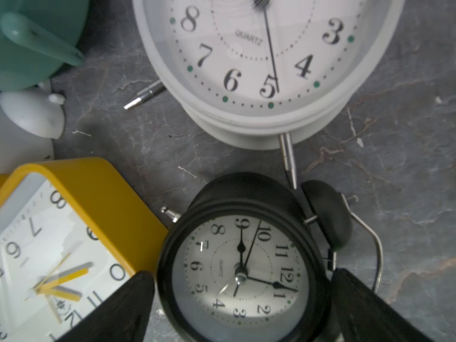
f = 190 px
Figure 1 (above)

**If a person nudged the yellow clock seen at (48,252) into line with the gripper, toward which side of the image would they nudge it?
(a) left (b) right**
(b) right

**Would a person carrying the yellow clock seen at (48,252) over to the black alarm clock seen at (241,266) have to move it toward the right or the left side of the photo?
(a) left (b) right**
(b) right

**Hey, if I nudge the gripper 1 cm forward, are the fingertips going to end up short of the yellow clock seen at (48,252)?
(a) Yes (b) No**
(a) Yes

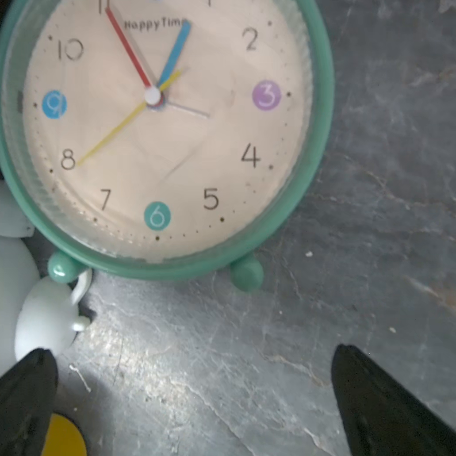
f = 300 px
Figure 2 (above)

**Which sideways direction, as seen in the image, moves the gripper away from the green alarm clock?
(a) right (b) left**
(a) right

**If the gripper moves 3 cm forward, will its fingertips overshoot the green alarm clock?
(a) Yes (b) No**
(b) No

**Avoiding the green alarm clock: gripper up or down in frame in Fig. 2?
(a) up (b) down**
(b) down

